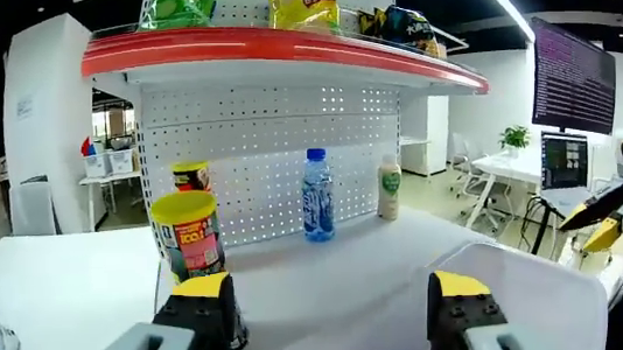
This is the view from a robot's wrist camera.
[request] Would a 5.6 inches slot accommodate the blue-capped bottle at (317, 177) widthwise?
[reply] Yes
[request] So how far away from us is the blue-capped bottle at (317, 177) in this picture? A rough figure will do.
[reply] 51 centimeters
